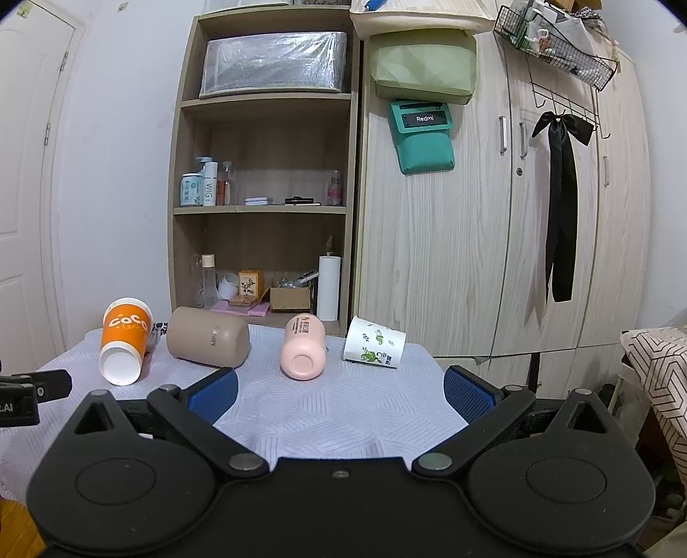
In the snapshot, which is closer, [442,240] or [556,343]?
[442,240]

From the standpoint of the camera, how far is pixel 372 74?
56.7 cm

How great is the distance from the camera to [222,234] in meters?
1.03

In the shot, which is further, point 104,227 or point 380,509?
point 104,227

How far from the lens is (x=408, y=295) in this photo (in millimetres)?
764

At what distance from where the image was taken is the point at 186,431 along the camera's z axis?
0.06 metres

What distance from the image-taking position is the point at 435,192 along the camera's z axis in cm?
70.4

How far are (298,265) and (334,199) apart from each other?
9.99 inches

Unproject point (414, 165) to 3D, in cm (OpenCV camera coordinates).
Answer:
(17.0, -30.1, 66.7)

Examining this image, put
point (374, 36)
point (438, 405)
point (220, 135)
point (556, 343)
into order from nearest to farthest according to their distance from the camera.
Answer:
point (438, 405)
point (374, 36)
point (556, 343)
point (220, 135)

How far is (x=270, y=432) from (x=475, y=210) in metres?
0.68

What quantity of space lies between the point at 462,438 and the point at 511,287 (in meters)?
0.83

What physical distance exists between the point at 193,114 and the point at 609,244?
1.38m

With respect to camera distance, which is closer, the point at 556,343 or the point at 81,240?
the point at 556,343

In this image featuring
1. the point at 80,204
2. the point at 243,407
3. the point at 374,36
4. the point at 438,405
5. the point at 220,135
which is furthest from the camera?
the point at 80,204

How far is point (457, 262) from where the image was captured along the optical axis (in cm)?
74.7

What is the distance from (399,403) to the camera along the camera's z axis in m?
0.36

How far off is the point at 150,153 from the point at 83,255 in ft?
1.83

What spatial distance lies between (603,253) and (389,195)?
767 millimetres

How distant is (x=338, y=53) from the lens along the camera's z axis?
0.66 metres

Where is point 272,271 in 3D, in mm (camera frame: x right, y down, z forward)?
(-227, -91, 1080)

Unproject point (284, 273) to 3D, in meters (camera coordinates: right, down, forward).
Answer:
(-0.187, -0.085, 1.083)

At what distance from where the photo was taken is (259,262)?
1.07 m
